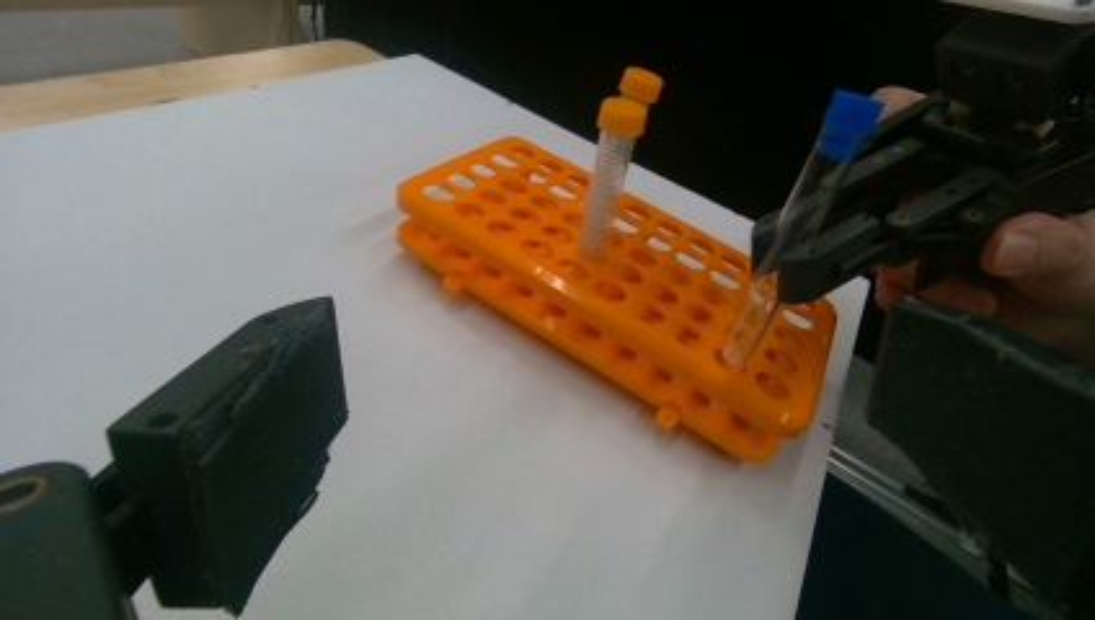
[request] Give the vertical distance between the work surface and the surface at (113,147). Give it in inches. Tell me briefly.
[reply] The surface at (113,147) is 0.0 inches above the work surface.
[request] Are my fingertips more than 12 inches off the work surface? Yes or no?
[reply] No.
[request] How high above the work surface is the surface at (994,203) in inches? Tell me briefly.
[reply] Relative to the work surface, the height of the surface at (994,203) is 6.1 inches.
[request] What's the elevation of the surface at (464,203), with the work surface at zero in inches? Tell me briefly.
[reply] The surface at (464,203) is 1.9 inches above the work surface.
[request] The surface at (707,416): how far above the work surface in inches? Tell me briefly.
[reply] Relative to the work surface, the height of the surface at (707,416) is 0.9 inches.
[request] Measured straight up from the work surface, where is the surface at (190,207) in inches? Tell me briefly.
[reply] The surface at (190,207) is 0.0 inches above the work surface.
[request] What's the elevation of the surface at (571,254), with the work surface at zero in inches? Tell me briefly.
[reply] Relative to the work surface, the height of the surface at (571,254) is 1.9 inches.
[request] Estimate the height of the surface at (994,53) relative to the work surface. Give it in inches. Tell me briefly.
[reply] Relative to the work surface, the height of the surface at (994,53) is 7.7 inches.
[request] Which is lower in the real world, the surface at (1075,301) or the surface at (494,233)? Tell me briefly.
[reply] Of the surface at (1075,301) and the surface at (494,233), the surface at (494,233) is lower.
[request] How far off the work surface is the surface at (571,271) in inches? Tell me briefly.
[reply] Measured up from the work surface, the surface at (571,271) is at 1.7 inches.
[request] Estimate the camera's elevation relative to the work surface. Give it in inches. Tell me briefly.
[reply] The camera is 8.5 inches above the work surface.
